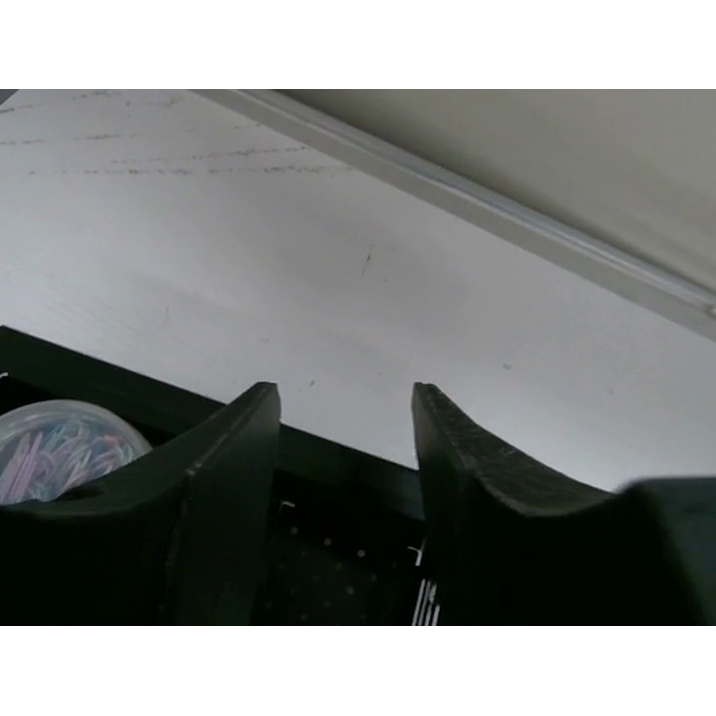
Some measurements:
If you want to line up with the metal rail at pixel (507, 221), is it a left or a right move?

Right, that's it.

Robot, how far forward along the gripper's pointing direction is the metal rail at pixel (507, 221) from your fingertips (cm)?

Roughly 22.3cm.

